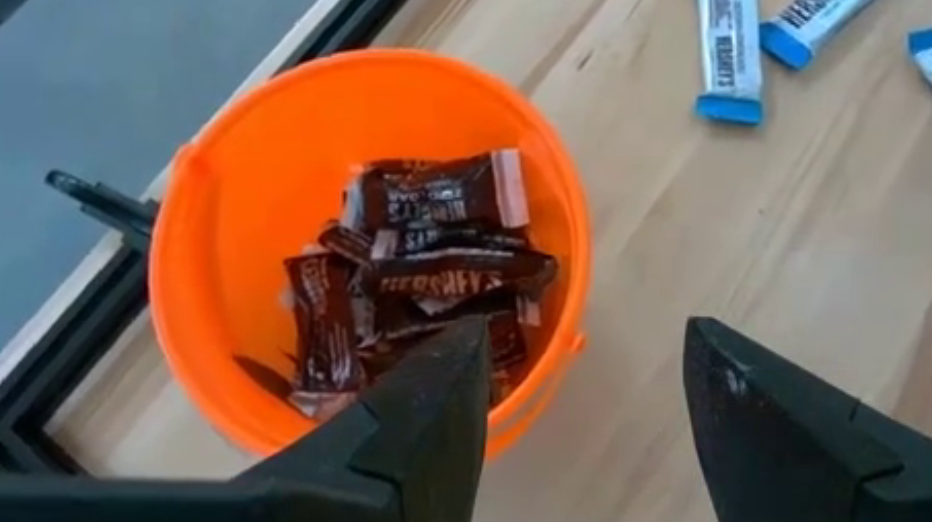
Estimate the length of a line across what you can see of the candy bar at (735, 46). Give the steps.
Real size ≈ 2.9 cm
Edges: (702, 48), (758, 46)
Size in the image = √((758 - 702)² + (48 - 46)²) = 56 px
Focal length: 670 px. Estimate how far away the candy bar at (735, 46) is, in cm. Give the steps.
Depth = focal length · real size / size in the image = 670 · 2.9 / 56 = 34.7 cm
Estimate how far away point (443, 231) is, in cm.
27.3
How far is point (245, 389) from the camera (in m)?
0.235
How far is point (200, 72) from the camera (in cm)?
139.5
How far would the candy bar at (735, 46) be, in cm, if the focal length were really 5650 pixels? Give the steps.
Depth = focal length · real size / size in the image = 5650 · 2.9 / 56 = 292.6 cm
